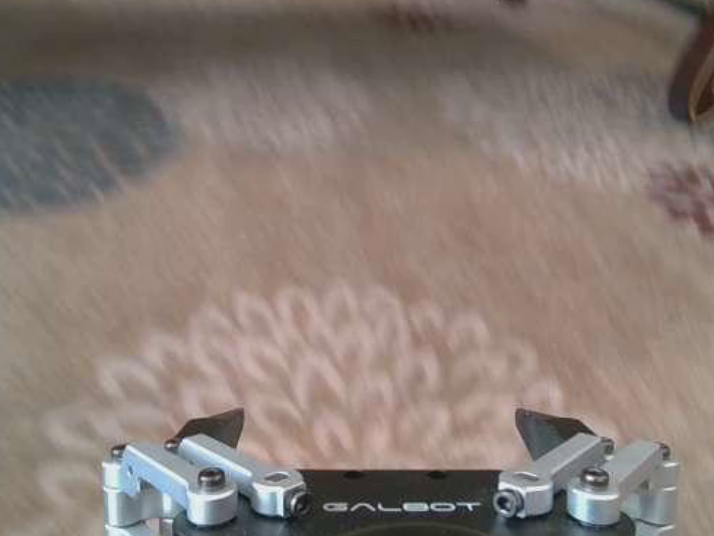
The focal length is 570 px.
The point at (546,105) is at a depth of 98cm.
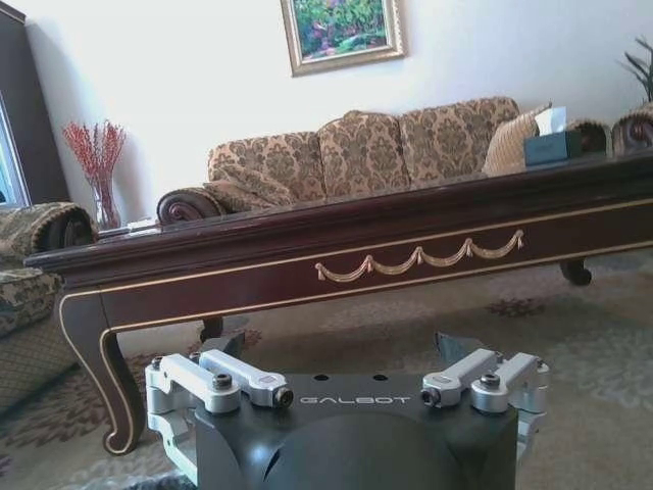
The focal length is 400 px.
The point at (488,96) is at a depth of 279cm.
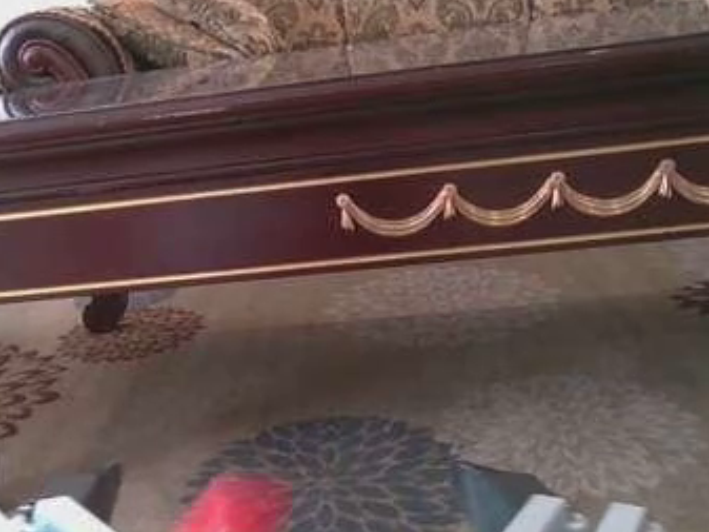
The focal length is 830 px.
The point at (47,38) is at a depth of 194cm.
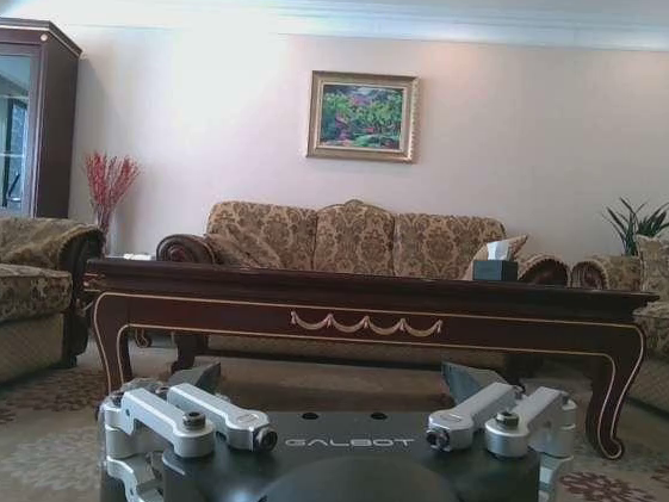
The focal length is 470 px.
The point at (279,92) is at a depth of 352cm.
